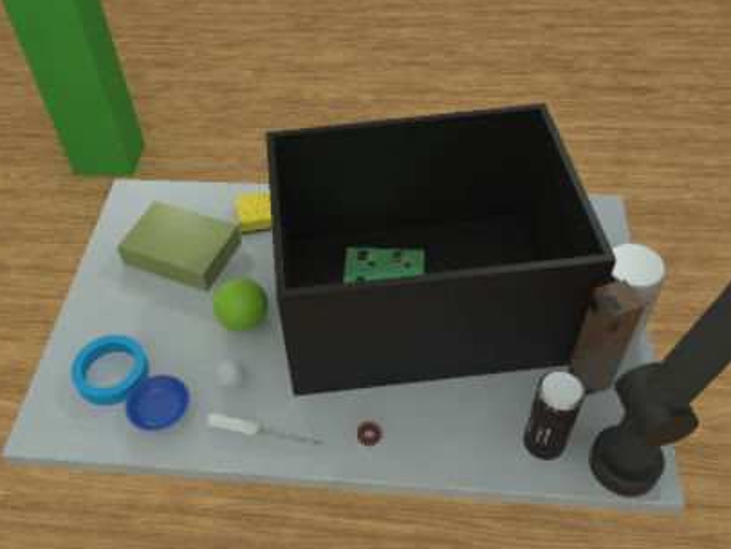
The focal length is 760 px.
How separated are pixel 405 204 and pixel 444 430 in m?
0.372

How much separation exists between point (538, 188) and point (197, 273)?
1.718ft

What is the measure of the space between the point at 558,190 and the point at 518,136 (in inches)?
4.79

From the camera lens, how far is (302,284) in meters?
1.172

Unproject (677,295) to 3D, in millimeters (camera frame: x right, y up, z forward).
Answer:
(869, -58, 2171)

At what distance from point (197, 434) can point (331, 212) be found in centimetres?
40.0

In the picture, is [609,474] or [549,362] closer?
[609,474]

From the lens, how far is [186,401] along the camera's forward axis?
102.3 cm

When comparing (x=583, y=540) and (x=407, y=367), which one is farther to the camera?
(x=583, y=540)

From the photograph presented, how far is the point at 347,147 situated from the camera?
1098mm

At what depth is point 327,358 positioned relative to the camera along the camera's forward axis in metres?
0.987

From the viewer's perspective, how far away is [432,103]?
2749mm

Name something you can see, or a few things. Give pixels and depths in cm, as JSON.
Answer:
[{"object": "bowl", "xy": [157, 403], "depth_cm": 103.8}, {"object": "box", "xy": [181, 246], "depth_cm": 117.4}]

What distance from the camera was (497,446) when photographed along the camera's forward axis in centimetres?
99.5

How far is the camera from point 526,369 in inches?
42.03

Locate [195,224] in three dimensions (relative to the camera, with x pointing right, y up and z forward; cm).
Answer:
(-27.1, 7.9, 120.4)

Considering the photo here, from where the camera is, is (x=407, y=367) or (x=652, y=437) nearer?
(x=652, y=437)

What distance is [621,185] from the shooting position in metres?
2.459
